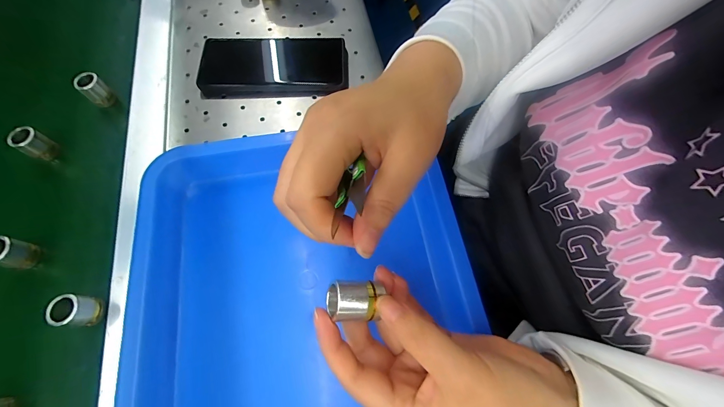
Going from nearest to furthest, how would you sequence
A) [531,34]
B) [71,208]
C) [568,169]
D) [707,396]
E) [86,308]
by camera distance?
[707,396] < [568,169] < [86,308] < [531,34] < [71,208]

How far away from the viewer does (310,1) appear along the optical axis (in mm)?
415

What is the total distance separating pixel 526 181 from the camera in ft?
0.829

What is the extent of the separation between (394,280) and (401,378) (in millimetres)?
55

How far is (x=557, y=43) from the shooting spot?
7.73 inches

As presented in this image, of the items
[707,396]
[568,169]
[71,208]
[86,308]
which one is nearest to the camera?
[707,396]

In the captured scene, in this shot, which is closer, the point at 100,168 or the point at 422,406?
the point at 422,406

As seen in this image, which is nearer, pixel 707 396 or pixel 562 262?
pixel 707 396

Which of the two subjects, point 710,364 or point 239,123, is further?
point 239,123

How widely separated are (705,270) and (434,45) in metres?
0.185

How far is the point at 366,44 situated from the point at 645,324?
1.197 feet

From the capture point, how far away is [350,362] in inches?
6.79

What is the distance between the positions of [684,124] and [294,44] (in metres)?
0.351

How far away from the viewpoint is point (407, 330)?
0.162 metres

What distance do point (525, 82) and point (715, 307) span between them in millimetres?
150

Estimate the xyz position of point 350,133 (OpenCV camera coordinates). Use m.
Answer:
(-0.005, -0.032, 0.143)

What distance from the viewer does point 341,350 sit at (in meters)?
0.173

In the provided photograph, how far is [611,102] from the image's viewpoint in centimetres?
17.7

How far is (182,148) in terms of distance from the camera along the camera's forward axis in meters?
0.284

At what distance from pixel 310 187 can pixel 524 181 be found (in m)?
0.196

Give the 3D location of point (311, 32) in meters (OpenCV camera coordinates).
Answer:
(-0.061, -0.210, 0.388)

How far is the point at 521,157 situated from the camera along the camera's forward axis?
0.838ft

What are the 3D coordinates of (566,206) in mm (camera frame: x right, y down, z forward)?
(132, 2, 204)
